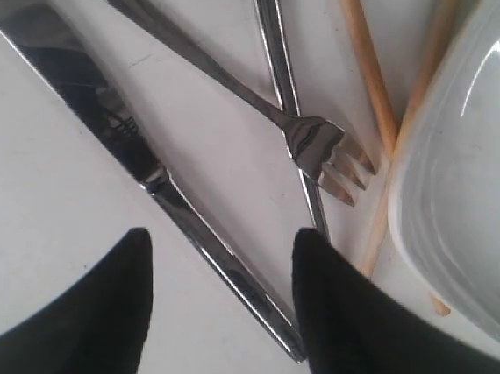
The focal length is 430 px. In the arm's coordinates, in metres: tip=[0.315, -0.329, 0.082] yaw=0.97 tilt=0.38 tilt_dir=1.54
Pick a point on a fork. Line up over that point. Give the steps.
Fork: at (202, 63)
Going straight down, the gripper lands at: (182, 209)
Offset right in the image ≈ 0.007 m
Offset up in the image ≈ 0.055 m
Image right, in the arm's axes = (cos(yaw), sin(yaw)) = (cos(0.97), sin(0.97)) = (0.565, 0.825)
Image up, in the arm's axes = (-sin(yaw), cos(yaw)) = (-0.825, 0.565)
Move = offset right × image right + offset up × image up = 0.007 × (0.565, 0.825) + 0.055 × (-0.825, 0.565) = (-0.041, 0.037) m
Target = tip + move = (0.315, -0.329) + (-0.041, 0.037) = (0.274, -0.292) m
Length of the move = √((-0.041)² + 0.037²) = 0.055 m
Lined up already (within 0.02 m)? 0.055 ≥ 0.02, so no
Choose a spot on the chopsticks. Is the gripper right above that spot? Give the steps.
Chopsticks: at (364, 50)
Going straight down, the gripper lands at: (182, 209)
Offset right in the image ≈ 0.074 m
Offset up in the image ≈ 0.060 m
Image right, in the arm's axes = (cos(yaw), sin(yaw)) = (cos(0.97), sin(0.97)) = (0.565, 0.825)
Image up, in the arm's axes = (-sin(yaw), cos(yaw)) = (-0.825, 0.565)
Move = offset right × image right + offset up × image up = 0.074 × (0.565, 0.825) + 0.060 × (-0.825, 0.565) = (-0.008, 0.095) m
Target = tip + move = (0.315, -0.329) + (-0.008, 0.095) = (0.307, -0.234) m
Length of the move = √((-0.008)² + 0.095²) = 0.095 m
Lined up (within 0.02 m)? 0.095 ≥ 0.02, so no
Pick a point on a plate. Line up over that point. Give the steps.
Plate: at (456, 172)
Going straight down, the gripper lands at: (182, 209)
Offset right in the image ≈ 0.122 m
Offset up in the image ≈ 0.008 m
Image right, in the arm's axes = (cos(yaw), sin(yaw)) = (cos(0.97), sin(0.97)) = (0.565, 0.825)
Image up, in the arm's axes = (-sin(yaw), cos(yaw)) = (-0.825, 0.565)
Move = offset right × image right + offset up × image up = 0.122 × (0.565, 0.825) + 0.008 × (-0.825, 0.565) = (0.062, 0.105) m
Target = tip + move = (0.315, -0.329) + (0.062, 0.105) = (0.377, -0.224) m
Length of the move = √(0.062² + 0.105²) = 0.122 m
Lined up already (within 0.02 m)? 0.122 ≥ 0.02, so no
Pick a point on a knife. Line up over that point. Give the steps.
Knife: at (88, 102)
Going straight down, the gripper lands at: (182, 209)
Offset right in the image ≈ -0.033 m
Offset up in the image ≈ 0.041 m
Image right, in the arm's axes = (cos(yaw), sin(yaw)) = (cos(0.97), sin(0.97)) = (0.565, 0.825)
Image up, in the arm's axes = (-sin(yaw), cos(yaw)) = (-0.825, 0.565)
Move = offset right × image right + offset up × image up = -0.033 × (0.565, 0.825) + 0.041 × (-0.825, 0.565) = (-0.052, -0.004) m
Target = tip + move = (0.315, -0.329) + (-0.052, -0.004) = (0.263, -0.333) m
Length of the move = √((-0.052)² + (-0.004)²) = 0.052 m
Lined up already (within 0.02 m)? 0.052 ≥ 0.02, so no
